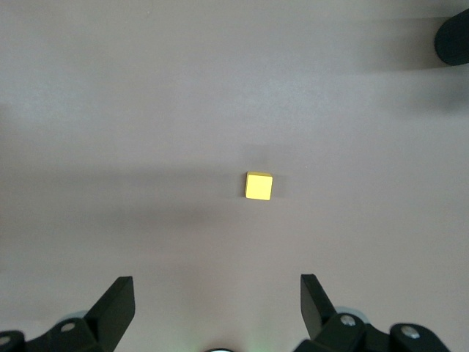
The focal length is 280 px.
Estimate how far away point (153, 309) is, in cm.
68.3
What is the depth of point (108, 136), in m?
0.611
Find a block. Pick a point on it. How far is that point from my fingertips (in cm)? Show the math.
Where the fingertips would meet: pixel (217, 280), depth ~ 16.4 cm
Block: pixel (259, 186), depth ~ 58.2 cm
Forward = object depth - fingertip depth = 58.2 - 16.4 = 41.8 cm
Right of the fingertips ~ 5.7 cm
Down from the fingertips ~ -4.0 cm
Total distance = sqrt(forward**2 + right**2 + down**2) = sqrt(41.8**2 + 5.7**2 + (-4.0)**2) = 42.4 cm
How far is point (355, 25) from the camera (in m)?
0.567
